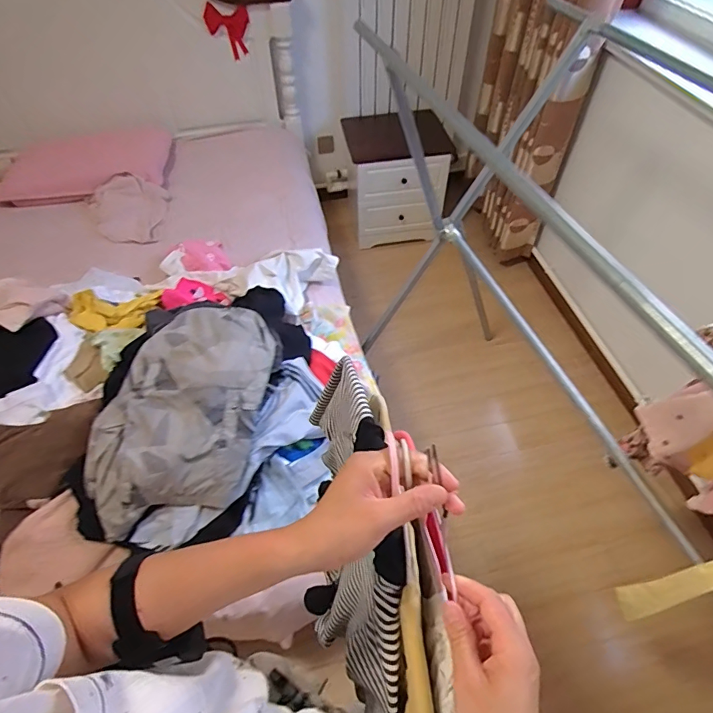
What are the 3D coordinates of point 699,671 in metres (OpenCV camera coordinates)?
(0.924, 0.849, 1.218)

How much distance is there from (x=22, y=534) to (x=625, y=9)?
7.657ft

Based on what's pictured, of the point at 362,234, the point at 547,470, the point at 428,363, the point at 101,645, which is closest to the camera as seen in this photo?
the point at 101,645

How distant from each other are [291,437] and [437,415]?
0.881m

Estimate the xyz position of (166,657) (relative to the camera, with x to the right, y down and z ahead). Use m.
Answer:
(-0.174, 0.275, 0.413)

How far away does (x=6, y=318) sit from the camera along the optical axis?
1087mm

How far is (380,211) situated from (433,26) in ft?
2.789

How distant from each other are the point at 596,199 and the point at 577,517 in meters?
1.200

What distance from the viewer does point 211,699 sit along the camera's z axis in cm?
36.5

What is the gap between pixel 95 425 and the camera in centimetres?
93.5

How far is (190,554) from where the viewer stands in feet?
1.268

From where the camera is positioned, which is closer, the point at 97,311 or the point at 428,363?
the point at 97,311

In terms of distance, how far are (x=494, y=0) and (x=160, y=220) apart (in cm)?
171.3

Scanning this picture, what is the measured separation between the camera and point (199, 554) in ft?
1.257

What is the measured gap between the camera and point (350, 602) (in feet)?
1.784

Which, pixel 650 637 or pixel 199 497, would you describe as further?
pixel 650 637

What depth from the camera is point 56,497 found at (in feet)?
2.994

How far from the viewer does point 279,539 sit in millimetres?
367

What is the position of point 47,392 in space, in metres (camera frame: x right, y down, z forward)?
(-0.689, 0.080, 1.007)

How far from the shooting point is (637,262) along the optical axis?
163.3 centimetres

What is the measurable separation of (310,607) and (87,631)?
1.006 ft

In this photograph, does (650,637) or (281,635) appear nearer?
(281,635)

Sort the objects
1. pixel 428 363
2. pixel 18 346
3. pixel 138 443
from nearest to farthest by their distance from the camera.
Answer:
pixel 138 443 → pixel 18 346 → pixel 428 363
